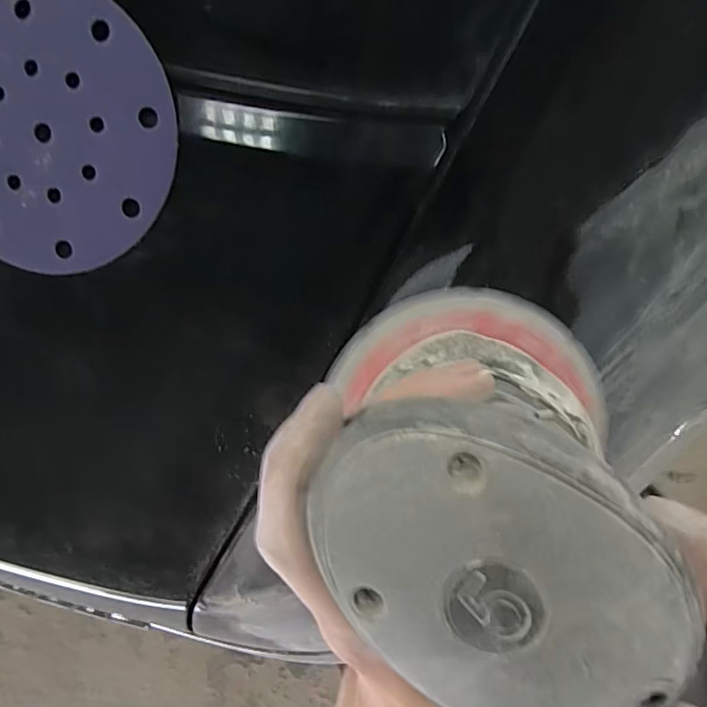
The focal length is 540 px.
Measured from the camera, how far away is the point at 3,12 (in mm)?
305

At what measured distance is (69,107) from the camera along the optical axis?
30.1cm

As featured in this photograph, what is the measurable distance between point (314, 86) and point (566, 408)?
0.657 feet

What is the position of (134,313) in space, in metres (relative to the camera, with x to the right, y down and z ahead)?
(-0.123, -0.021, 0.305)

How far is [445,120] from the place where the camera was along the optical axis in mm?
275

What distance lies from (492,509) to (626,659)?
4.3cm

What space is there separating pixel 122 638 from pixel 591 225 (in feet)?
5.150

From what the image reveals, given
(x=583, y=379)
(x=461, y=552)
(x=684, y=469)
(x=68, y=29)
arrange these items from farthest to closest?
(x=684, y=469) → (x=68, y=29) → (x=583, y=379) → (x=461, y=552)

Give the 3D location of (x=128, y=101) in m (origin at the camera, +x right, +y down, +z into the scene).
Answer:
(-0.119, -0.132, 0.296)

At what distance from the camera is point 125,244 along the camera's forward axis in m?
0.303

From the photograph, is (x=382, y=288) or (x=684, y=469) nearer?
(x=382, y=288)

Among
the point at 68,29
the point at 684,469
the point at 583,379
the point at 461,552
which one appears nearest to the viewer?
the point at 461,552

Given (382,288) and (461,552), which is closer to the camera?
(461,552)

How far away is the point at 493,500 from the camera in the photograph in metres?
0.112

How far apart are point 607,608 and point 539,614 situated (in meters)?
0.014

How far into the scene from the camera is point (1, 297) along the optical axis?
0.319 meters

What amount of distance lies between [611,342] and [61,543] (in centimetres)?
34.1

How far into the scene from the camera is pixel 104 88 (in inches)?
11.71

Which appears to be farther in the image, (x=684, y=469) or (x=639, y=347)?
(x=684, y=469)

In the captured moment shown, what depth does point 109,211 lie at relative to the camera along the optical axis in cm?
30.2

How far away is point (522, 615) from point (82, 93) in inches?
12.81

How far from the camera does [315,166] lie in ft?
0.934

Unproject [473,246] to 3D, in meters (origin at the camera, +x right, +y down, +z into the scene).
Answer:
(0.060, -0.052, 0.270)
